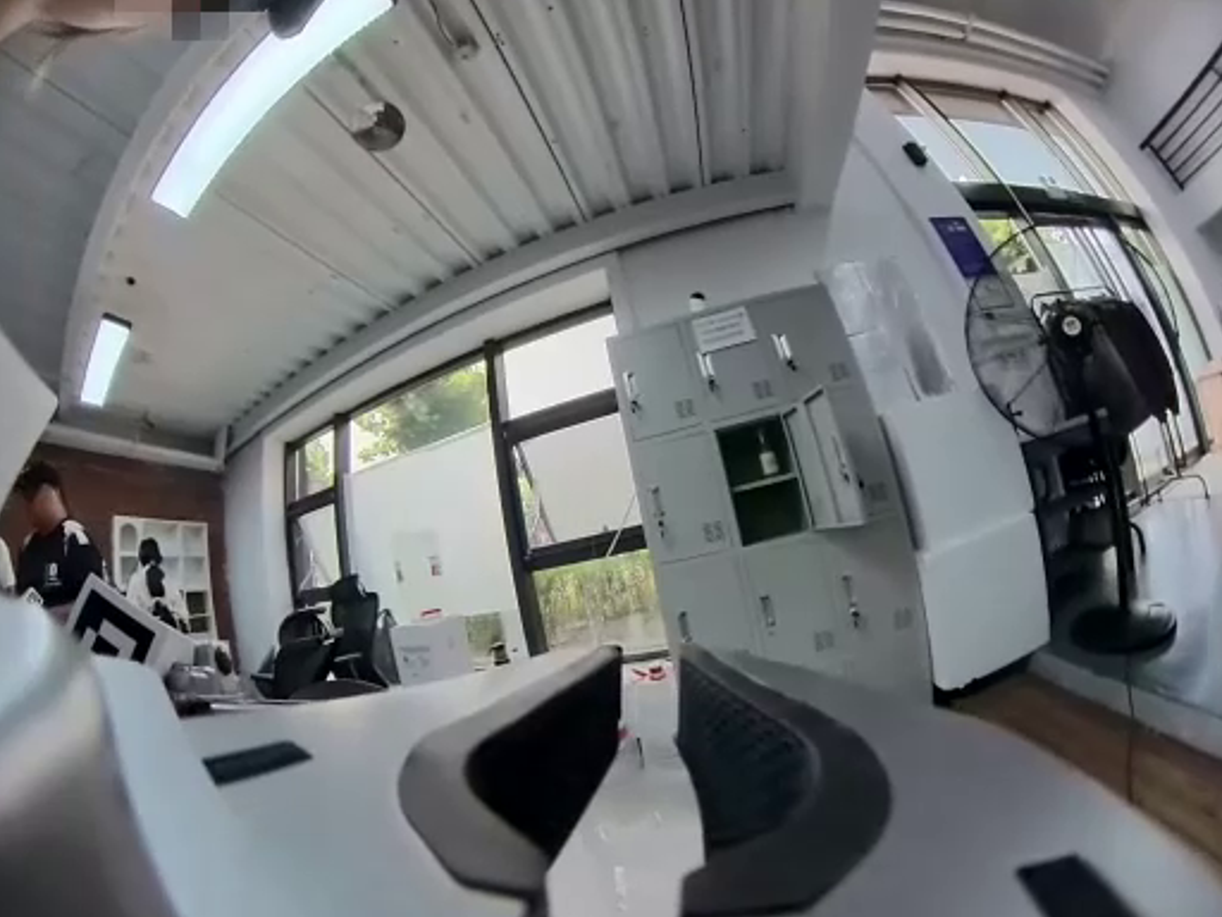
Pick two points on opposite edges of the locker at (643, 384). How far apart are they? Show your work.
Actual size ≈ 29.7 cm
Edge pixels: (616, 391), (693, 372)
Apparent size = √((693 − 616)² + (391 − 372)²) = 79 px
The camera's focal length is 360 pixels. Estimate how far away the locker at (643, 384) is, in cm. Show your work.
Distance = focal length × actual size / apparent size = 360 × 29.7 / 79 = 135.3 cm
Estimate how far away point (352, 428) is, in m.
2.73
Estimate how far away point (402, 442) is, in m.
2.55
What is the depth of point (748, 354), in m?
1.27
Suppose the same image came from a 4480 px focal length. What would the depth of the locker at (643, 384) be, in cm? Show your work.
Distance = focal length × actual size / apparent size = 4480 × 29.7 / 79 = 1684.3 cm
